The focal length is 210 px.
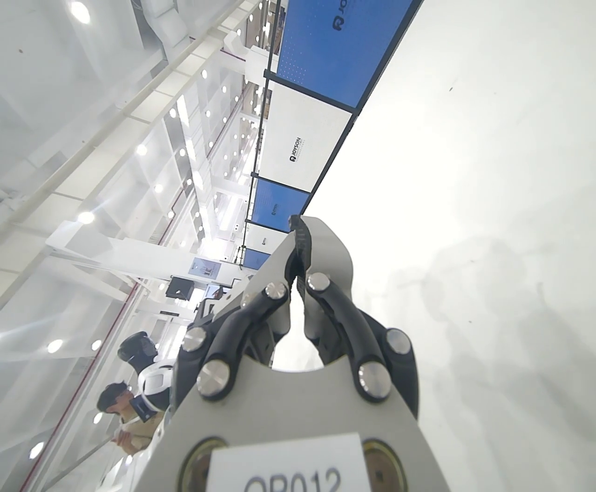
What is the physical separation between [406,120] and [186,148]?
19.360 feet

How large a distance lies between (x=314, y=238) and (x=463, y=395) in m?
0.11

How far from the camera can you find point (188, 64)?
14.424 feet

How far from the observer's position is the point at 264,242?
3.75 meters

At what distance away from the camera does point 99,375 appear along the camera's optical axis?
391.2cm

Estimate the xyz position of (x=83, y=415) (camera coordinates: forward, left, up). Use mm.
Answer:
(3787, 4257, -3421)

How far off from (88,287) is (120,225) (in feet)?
4.07

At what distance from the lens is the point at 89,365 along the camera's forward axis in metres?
4.02

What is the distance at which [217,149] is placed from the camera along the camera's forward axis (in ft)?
18.51

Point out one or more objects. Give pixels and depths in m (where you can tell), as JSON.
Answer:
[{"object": "brass-coloured ring", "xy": [200, 461]}, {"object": "ribbed black strip", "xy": [301, 233], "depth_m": 0.111}, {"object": "white printed label", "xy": [287, 461], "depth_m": 0.047}]

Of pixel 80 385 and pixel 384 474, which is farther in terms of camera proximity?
pixel 80 385

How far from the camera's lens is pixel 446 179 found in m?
0.16

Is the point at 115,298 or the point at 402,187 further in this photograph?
the point at 115,298

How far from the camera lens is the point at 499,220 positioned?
11.6cm

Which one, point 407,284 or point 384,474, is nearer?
point 384,474

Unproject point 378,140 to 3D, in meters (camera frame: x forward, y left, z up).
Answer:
(0.306, -0.099, 0.135)

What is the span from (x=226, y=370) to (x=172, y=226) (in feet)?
19.05

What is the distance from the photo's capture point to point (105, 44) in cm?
338.5
